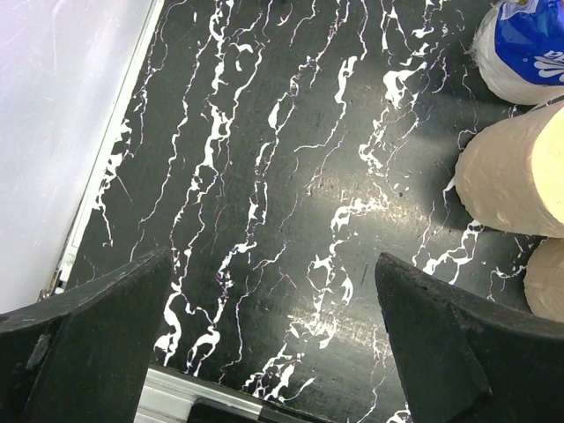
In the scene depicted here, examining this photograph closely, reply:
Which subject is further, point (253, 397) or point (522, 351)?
point (253, 397)

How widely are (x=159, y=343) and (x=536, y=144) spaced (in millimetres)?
378

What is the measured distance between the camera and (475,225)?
0.36 meters

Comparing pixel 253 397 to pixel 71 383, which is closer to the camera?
pixel 71 383

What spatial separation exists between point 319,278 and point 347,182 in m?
0.10

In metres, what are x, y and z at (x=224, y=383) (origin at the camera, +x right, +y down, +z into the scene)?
(-0.053, 0.176, 0.356)

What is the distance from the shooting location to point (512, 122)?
0.30 m

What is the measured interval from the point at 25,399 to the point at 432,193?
0.36 m

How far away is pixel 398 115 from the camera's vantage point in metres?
0.36

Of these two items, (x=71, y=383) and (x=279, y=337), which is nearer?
(x=71, y=383)

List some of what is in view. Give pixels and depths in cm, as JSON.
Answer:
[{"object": "tan roll", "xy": [520, 176], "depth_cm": 26.2}, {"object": "blue-and-white wrapped pack", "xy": [520, 44], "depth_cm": 28.3}]

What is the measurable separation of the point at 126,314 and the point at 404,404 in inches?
13.80

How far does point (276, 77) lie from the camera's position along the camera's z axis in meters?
0.36

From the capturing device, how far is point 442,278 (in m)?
0.36

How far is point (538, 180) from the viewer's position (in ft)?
0.82

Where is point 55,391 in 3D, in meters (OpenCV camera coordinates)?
(-0.047, 0.038, 0.072)

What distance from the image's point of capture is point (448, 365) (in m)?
0.09

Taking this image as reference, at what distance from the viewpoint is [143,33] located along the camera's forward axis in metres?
0.36
